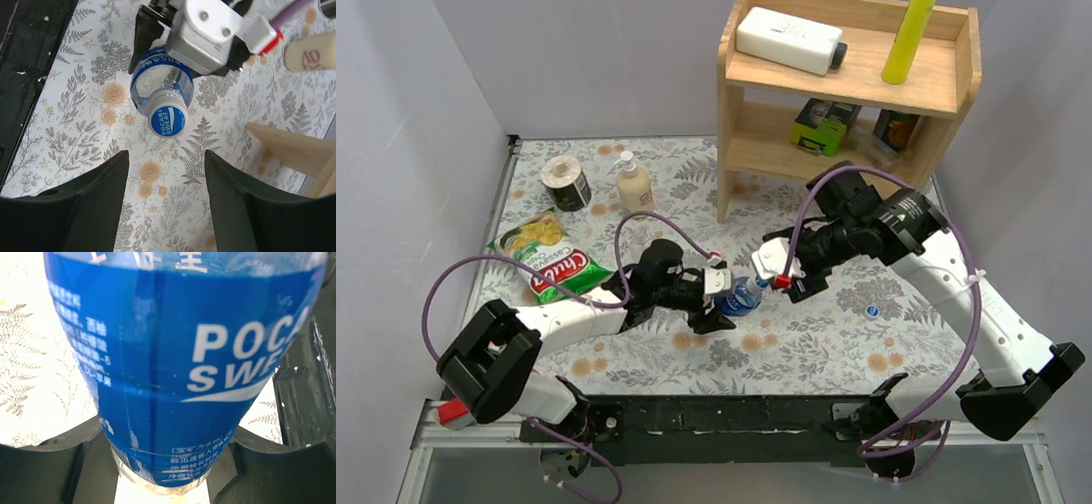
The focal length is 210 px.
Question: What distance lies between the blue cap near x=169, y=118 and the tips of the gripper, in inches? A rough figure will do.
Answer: 1

